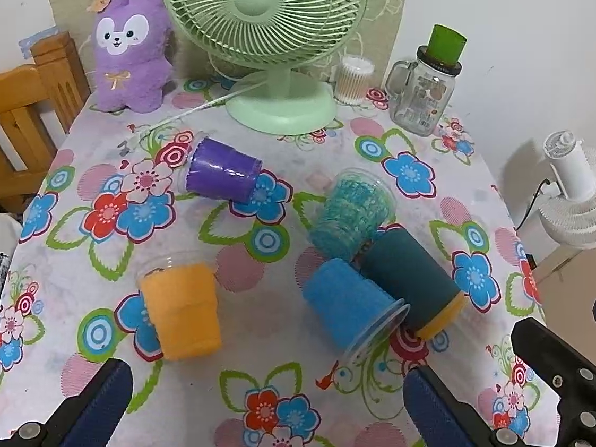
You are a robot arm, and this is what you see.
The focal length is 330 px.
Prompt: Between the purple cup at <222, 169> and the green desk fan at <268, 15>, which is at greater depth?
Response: It would be the purple cup.

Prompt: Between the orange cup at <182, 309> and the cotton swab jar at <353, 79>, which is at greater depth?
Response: It would be the cotton swab jar.

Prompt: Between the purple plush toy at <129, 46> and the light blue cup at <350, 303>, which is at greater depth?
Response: It would be the purple plush toy.

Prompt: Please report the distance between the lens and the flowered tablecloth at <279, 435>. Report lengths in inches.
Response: Maybe 10.4 in.

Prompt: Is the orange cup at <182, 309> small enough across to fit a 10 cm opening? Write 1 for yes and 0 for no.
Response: 1

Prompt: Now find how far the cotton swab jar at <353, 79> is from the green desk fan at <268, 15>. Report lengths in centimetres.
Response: I'd say 24.7 cm.

